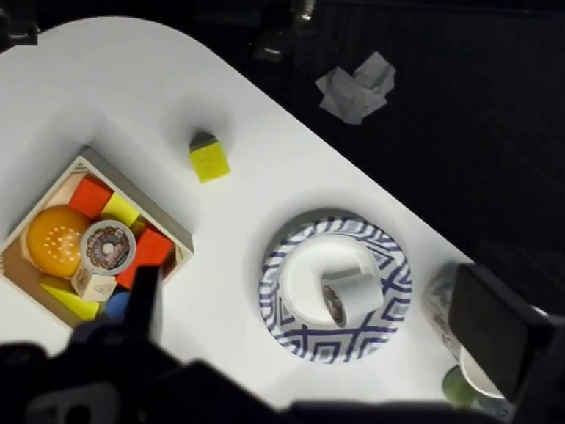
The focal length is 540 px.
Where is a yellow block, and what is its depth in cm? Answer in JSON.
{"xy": [57, 286], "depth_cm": 52.1}
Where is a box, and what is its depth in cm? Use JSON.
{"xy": [12, 266], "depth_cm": 50.0}
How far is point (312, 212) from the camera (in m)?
0.55
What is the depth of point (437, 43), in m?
1.29
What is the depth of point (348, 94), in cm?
129.6
